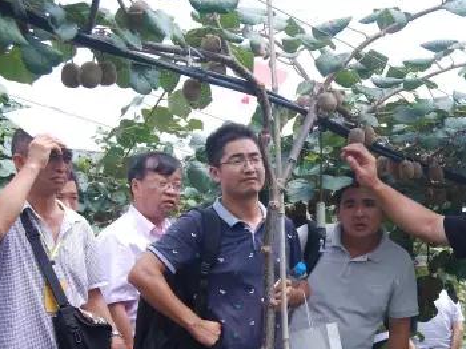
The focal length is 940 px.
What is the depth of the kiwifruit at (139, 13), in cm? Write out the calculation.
Endpoints: (138, 0), (138, 27)
Actual size ~ 6.3 cm
Size in pixels = 27 - 0 = 27 px
Distance = focal length * actual size / size in pixels = 940 * 6.3 / 27 = 219.3 cm
